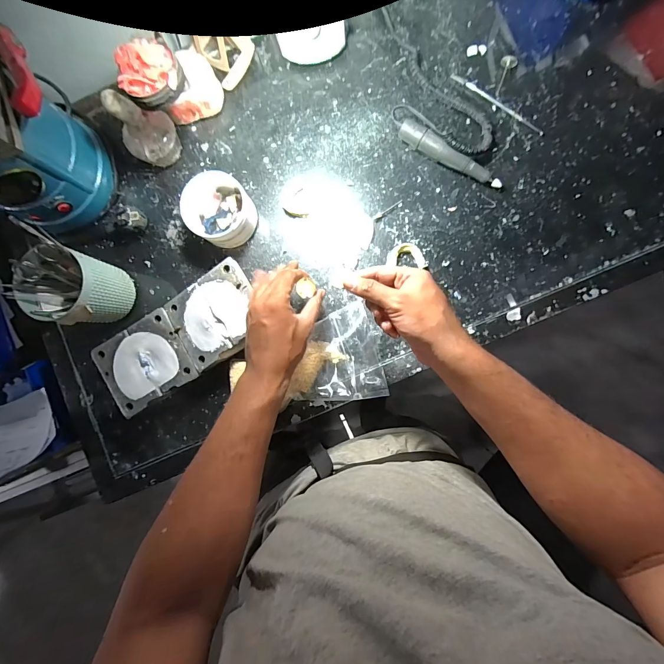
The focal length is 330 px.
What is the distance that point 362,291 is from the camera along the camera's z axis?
1.124ft

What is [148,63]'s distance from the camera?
38.1cm

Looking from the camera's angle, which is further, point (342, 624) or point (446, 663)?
point (342, 624)

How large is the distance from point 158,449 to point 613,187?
0.78 meters

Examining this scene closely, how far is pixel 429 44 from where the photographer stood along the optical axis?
1.638ft

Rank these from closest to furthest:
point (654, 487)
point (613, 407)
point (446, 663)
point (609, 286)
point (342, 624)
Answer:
point (446, 663) → point (342, 624) → point (654, 487) → point (609, 286) → point (613, 407)

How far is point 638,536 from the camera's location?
0.26 meters

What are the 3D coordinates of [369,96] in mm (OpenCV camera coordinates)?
(58, -364, 508)

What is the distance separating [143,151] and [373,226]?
13.98 inches

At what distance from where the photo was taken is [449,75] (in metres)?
0.50

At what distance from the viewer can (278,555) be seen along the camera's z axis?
0.28m

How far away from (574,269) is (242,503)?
53.2 centimetres

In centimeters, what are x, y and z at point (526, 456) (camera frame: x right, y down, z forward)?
(17.8, 11.4, 30.0)

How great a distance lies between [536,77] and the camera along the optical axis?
1.608ft

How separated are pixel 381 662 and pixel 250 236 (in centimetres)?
48.9

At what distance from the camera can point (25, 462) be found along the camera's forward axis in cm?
50.5

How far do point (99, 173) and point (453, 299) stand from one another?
567 mm

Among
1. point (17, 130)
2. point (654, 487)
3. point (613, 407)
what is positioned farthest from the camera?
point (613, 407)

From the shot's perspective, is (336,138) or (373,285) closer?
(373,285)

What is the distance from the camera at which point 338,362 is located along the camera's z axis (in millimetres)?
475

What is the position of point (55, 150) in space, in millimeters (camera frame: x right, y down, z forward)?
(-371, -244, 441)

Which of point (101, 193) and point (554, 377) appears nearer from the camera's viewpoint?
point (101, 193)

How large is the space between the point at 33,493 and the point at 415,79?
194.7 cm
